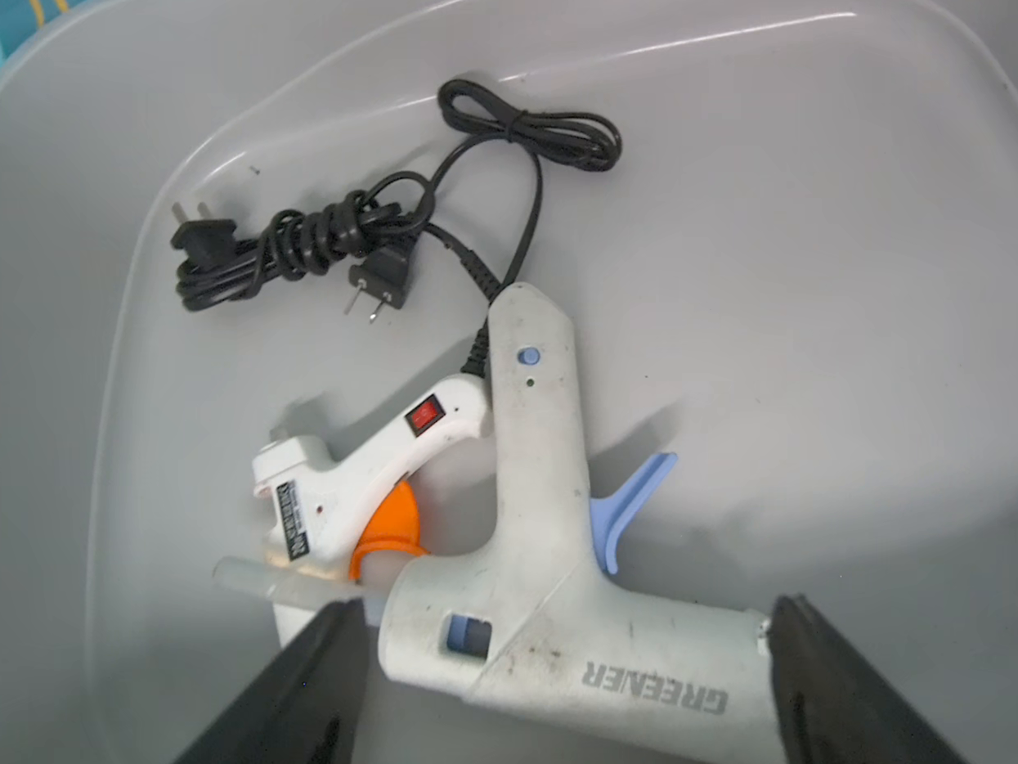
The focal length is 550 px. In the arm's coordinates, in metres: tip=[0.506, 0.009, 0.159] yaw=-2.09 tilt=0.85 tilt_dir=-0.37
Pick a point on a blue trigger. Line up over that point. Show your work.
Blue trigger: pixel (611, 521)
Spot straight below the gripper: (617, 586)
Error right in the picture ≈ -0.002 m
Error up in the picture ≈ 0.020 m
Picture right, in the arm's axes = (cos(yaw), sin(yaw)) = (cos(-2.09), sin(-2.09)) = (-0.496, -0.868)
Picture up, in the arm's axes = (-sin(yaw), cos(yaw)) = (0.868, -0.496)
Move = error right × picture right + error up × picture up = -0.002 × (-0.496, -0.868) + 0.020 × (0.868, -0.496) = (0.018, -0.008) m
Target = tip + move = (0.506, 0.009) + (0.018, -0.008) = (0.524, 0.001) m
Length of the move = √(0.018² + (-0.008)²) = 0.01970 m
Lined up before moving (within 0.02 m)? 0.01970 < 0.02, so yes
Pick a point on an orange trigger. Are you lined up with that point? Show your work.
Orange trigger: pixel (395, 519)
Spot straight below the gripper: (617, 586)
Error right in the picture ≈ -0.093 m
Error up in the picture ≈ 0.021 m
Picture right, in the arm's axes = (cos(yaw), sin(yaw)) = (cos(-2.09), sin(-2.09)) = (-0.496, -0.868)
Picture up, in the arm's axes = (-sin(yaw), cos(yaw)) = (0.868, -0.496)
Move = error right × picture right + error up × picture up = -0.093 × (-0.496, -0.868) + 0.021 × (0.868, -0.496) = (0.064, 0.070) m
Target = tip + move = (0.506, 0.009) + (0.064, 0.070) = (0.570, 0.079) m
Length of the move = √(0.064² + 0.070²) = 0.095 m
Lined up (within 0.02 m)? 0.095 ≥ 0.02, so no
